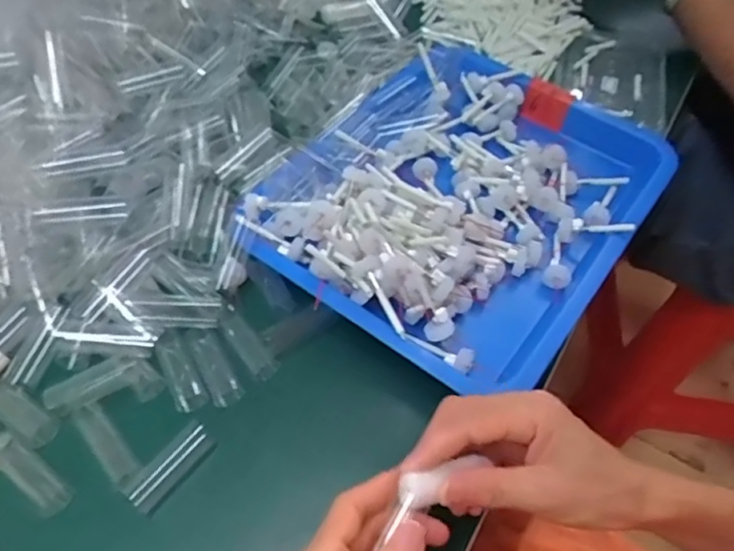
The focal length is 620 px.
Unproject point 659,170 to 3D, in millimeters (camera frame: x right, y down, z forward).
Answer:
(263, -94, 559)

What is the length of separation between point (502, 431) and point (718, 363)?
3.956 feet

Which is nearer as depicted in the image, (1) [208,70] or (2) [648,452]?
(1) [208,70]

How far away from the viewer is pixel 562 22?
760 mm

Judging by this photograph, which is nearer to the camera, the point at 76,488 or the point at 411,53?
the point at 76,488

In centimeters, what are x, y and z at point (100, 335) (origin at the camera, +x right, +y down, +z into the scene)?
(-17.8, 4.0, 41.5)

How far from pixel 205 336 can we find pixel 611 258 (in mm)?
319

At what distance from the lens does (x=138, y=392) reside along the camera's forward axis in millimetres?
417

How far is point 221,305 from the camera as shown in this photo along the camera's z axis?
0.452 metres

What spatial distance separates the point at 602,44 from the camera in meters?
0.732

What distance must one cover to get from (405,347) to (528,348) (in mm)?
94

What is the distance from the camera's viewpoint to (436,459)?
0.337 metres

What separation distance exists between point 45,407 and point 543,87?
0.508m

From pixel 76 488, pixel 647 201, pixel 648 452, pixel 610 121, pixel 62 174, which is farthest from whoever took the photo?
pixel 648 452

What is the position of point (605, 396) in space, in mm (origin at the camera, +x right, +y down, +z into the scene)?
(424, 216, 1107)

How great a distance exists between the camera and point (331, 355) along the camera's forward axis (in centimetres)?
43.1

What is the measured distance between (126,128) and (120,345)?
0.660 ft

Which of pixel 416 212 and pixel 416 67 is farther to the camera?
pixel 416 67

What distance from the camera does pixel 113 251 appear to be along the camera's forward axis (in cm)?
45.9

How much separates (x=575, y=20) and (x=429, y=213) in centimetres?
44.2

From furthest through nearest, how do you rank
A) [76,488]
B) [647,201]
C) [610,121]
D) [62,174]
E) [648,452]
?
[648,452], [610,121], [647,201], [62,174], [76,488]

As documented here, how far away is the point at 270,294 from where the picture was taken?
47.4cm

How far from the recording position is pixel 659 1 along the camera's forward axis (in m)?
0.783
